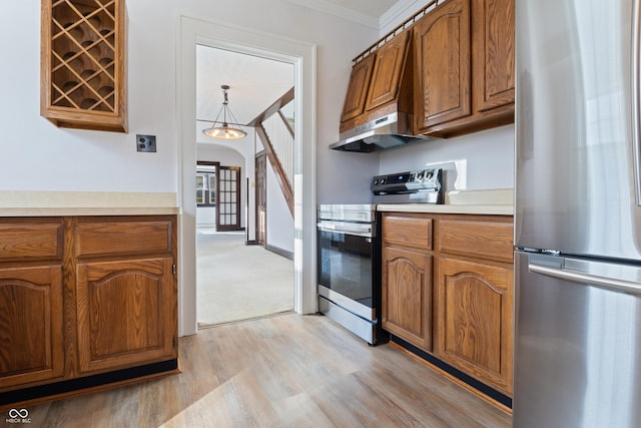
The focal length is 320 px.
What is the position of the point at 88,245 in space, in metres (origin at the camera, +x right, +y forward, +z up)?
(-1.06, 1.48, -0.14)

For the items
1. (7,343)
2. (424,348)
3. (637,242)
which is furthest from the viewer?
(424,348)

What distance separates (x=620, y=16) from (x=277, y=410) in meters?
1.74

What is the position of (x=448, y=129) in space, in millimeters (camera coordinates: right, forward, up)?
(810, 2045, 534)

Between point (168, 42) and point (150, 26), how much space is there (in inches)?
5.3

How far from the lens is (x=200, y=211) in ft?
36.6

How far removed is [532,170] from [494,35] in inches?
42.0

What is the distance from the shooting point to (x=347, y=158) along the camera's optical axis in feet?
9.17

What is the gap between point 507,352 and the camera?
1334 millimetres

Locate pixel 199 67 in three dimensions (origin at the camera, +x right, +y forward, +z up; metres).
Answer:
(-1.48, 3.96, 1.80)

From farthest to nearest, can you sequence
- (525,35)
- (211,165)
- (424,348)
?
(211,165)
(424,348)
(525,35)

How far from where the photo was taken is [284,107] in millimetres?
5434

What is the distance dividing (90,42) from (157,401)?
6.55 ft

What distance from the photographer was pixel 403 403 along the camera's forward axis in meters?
1.46

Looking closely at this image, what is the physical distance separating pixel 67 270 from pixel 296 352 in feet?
4.13

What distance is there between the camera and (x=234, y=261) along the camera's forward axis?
493 cm

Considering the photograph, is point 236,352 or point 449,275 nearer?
point 449,275

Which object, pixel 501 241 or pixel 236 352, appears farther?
pixel 236 352

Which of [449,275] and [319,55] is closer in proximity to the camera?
[449,275]

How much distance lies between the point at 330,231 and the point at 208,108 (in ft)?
14.6

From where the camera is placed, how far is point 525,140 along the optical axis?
1.03 metres

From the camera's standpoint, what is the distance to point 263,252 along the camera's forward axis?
5906mm

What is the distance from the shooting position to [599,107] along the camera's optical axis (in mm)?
838
